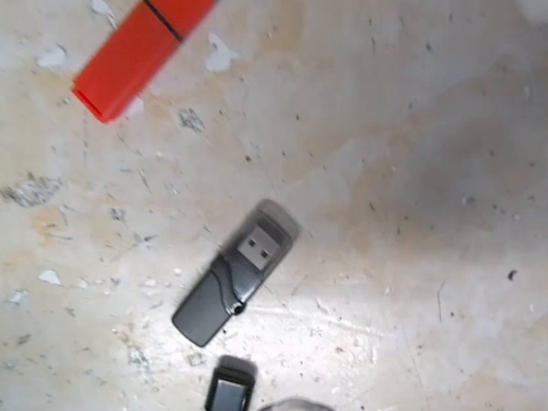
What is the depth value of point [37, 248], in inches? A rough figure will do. 7 in.
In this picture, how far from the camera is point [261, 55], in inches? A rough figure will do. 6 in.
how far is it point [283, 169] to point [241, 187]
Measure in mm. 17 mm.
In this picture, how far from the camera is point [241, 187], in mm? 166 mm.
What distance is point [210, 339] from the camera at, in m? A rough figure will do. 0.17 m.
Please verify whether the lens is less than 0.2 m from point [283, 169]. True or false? True.
